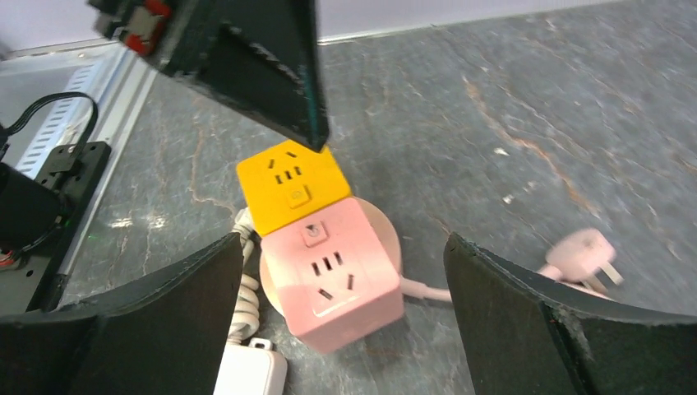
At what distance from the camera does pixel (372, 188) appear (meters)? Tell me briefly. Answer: Looking through the camera, pixel (372, 188) is about 0.306 m away.
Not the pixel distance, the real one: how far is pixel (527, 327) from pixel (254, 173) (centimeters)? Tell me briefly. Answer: The vector from pixel (527, 327) to pixel (254, 173) has a length of 17.8 cm.
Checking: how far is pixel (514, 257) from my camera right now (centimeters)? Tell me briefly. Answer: Pixel (514, 257) appears at a camera distance of 25.5 cm.
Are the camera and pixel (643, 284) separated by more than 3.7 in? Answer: Yes.
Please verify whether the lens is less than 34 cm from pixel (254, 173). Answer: Yes.
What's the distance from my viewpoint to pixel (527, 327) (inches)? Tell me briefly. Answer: From the viewpoint of this photo, pixel (527, 327) is 3.2 in away.
